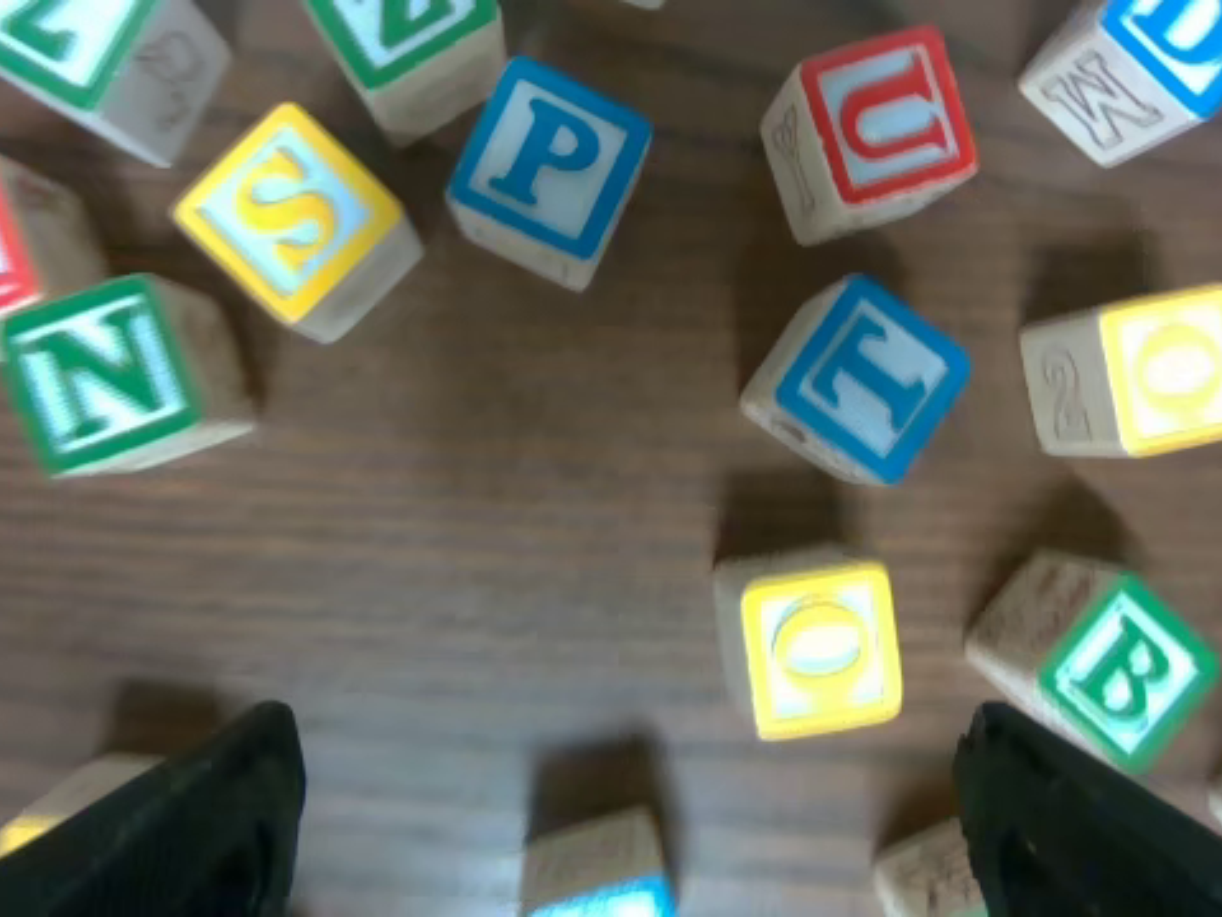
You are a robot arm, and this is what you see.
The yellow block at 288,212 lies at a distance from the green block at 1131,673 of about 18.8 cm.
Width-wise, the yellow block at 288,212 comes in at 3.1 cm.
Width-wise, the green block at 1131,673 comes in at 3.1 cm.
The blue-bordered cube at 548,169 lies at roughly 15.4 cm from the camera.
Looking through the camera, the yellow block at 288,212 is about 15.0 cm away.
